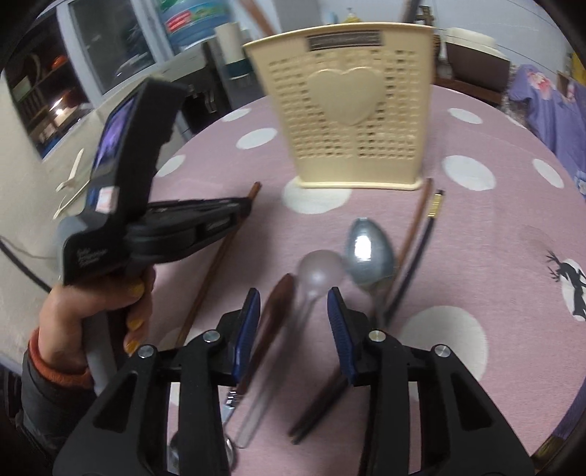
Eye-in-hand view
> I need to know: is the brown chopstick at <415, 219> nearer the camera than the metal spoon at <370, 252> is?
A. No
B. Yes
A
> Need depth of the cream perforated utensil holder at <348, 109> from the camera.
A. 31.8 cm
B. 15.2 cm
B
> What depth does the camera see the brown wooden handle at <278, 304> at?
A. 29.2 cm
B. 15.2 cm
B
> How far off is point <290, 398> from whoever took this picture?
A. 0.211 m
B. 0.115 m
B
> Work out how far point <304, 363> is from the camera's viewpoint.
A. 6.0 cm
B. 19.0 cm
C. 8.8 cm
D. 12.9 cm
D
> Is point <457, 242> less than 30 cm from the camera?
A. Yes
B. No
A
